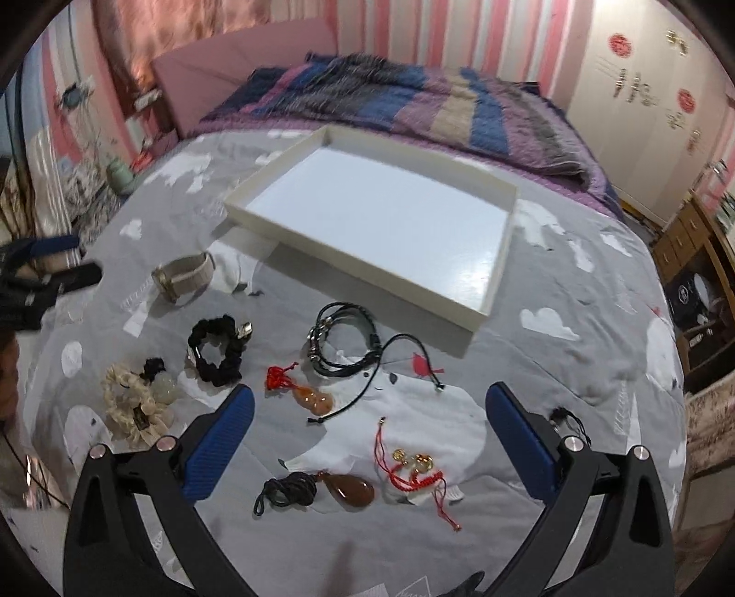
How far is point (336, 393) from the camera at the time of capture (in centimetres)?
22.5

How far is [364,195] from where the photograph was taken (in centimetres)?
35.6

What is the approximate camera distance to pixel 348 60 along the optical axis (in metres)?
1.369

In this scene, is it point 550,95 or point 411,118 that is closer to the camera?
point 411,118

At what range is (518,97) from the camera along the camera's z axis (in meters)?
1.420

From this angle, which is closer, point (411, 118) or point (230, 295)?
point (230, 295)

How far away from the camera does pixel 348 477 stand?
7.29 inches

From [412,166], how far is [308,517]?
1.482ft

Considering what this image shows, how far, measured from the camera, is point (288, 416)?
213 mm

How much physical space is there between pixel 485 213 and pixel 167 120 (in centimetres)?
167.0

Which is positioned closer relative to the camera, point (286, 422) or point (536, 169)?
point (286, 422)

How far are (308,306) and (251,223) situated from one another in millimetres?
128

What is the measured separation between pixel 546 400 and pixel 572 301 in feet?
0.443

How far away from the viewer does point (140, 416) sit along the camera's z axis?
0.600ft

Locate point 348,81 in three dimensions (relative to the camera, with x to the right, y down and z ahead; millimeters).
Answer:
(-116, -1317, 1308)

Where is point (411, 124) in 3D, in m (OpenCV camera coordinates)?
(0.172, -0.710, 0.965)

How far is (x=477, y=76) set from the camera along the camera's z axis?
1657 mm

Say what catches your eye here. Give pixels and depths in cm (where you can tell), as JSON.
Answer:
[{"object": "brown pendant", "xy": [352, 489], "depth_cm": 17.8}, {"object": "shallow white tray", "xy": [478, 309]}, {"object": "black scrunchie", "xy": [216, 354], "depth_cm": 23.7}]
